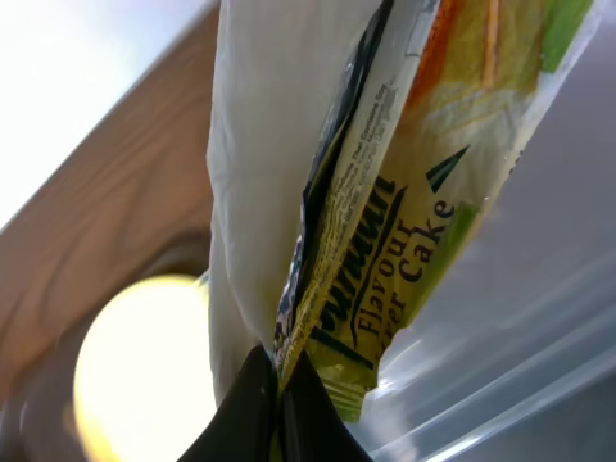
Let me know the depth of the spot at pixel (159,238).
around 33.8 cm
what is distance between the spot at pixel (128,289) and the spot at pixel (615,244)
around 32.9 cm
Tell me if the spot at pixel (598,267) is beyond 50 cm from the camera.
no
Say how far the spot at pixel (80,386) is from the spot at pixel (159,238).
around 14.1 cm
